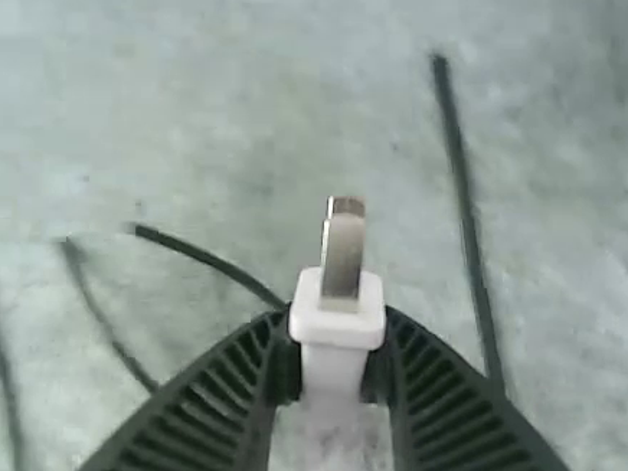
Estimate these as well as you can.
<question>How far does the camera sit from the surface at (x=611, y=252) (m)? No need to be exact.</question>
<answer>The surface at (x=611, y=252) sits about 0.20 metres away.</answer>
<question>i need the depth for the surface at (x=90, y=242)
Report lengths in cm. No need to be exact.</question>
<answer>Somewhere near 30 centimetres.</answer>
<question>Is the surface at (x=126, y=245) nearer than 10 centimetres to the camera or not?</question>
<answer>no</answer>
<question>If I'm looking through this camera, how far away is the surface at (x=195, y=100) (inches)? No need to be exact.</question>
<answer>Looks like 11 inches.</answer>
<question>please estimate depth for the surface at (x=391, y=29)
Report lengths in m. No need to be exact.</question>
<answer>Roughly 0.23 metres.</answer>
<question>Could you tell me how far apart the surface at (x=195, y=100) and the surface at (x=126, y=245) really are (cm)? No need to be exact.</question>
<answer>~7 centimetres</answer>
